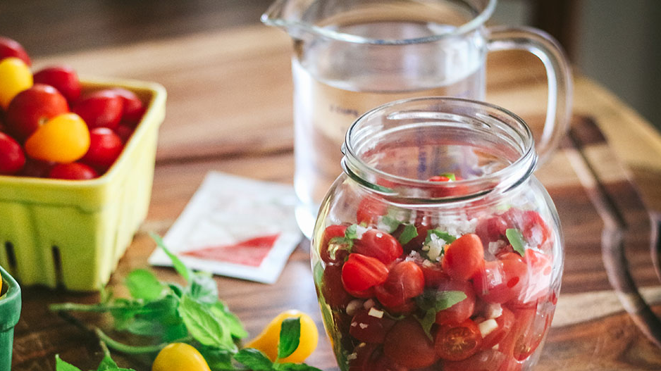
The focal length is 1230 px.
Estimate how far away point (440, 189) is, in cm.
52.0
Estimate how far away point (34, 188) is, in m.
0.643
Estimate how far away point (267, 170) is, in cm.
79.9
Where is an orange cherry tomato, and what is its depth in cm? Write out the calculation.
Pixel: (59, 139)
Opposite edges: (24, 149), (87, 130)
Apparent span = √((87 - 24)² + (149 - 130)²) = 66 px
True span ≈ 3.5 cm
Depth = focal length · true span / apparent span = 1230 · 3.5 / 66 = 65.2 cm
